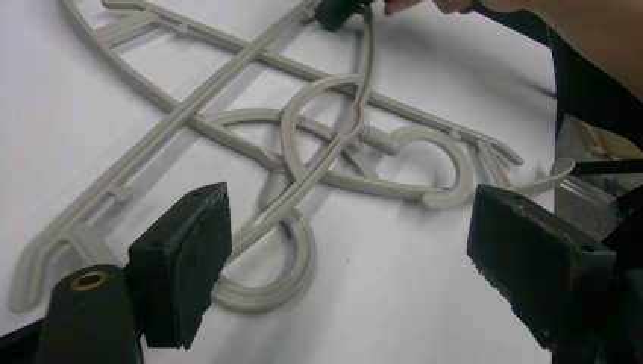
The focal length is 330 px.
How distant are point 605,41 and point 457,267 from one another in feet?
0.815

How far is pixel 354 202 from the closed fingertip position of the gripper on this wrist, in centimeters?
10.1

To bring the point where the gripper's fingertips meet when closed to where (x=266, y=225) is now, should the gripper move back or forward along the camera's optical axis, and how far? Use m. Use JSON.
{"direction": "forward", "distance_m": 0.073}

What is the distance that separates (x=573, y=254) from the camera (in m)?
0.065

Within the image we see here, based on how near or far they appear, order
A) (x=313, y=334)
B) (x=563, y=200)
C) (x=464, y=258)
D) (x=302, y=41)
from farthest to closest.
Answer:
(x=563, y=200) → (x=302, y=41) → (x=464, y=258) → (x=313, y=334)

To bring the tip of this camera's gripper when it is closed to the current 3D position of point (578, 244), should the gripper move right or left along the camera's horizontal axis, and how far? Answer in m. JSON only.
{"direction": "right", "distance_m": 0.042}

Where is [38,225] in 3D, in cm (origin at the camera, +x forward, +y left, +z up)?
(16.2, 14.0, -2.2)

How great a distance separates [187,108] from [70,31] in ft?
0.369

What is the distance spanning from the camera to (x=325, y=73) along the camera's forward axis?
27.4cm

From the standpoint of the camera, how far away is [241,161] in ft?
0.689

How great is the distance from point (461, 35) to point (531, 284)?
37.1 cm

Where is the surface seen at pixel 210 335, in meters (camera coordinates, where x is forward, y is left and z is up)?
(0.151, 0.051, -0.072)

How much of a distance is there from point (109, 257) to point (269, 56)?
18.4 centimetres

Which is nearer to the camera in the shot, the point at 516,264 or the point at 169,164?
the point at 516,264

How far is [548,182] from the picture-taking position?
0.252 metres

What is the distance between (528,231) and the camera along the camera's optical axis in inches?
3.00

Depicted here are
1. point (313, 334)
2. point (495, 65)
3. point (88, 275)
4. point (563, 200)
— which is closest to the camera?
point (88, 275)

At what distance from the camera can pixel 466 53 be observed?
0.353 m

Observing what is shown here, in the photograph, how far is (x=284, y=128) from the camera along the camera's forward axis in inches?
8.93

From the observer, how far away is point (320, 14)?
0.302m

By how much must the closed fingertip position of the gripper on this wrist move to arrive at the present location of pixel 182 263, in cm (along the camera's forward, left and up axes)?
(-4.3, 4.0, -1.1)

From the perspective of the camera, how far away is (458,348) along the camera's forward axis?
0.176m

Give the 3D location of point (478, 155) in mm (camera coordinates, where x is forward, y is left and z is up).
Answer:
(268, -130, 21)

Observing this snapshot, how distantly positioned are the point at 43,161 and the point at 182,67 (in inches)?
4.37

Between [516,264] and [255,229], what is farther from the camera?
[255,229]

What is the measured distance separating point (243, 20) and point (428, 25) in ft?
0.682

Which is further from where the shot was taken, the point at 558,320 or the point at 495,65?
the point at 495,65
